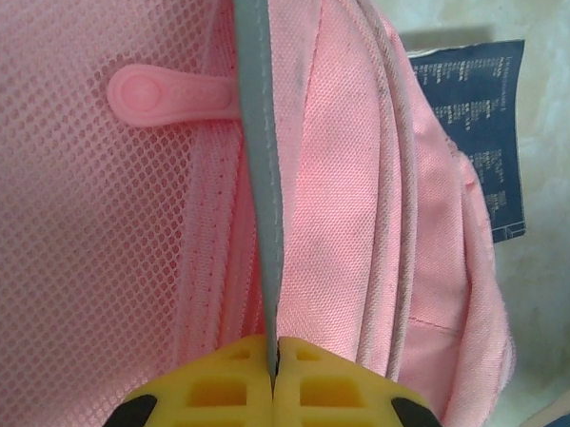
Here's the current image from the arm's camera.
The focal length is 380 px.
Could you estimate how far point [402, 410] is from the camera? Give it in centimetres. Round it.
about 6cm
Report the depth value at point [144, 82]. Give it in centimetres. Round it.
about 8cm
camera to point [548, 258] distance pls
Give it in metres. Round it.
about 0.29m
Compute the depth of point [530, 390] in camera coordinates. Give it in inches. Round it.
about 11in
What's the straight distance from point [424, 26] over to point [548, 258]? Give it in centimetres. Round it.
about 19cm
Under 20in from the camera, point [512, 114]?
yes
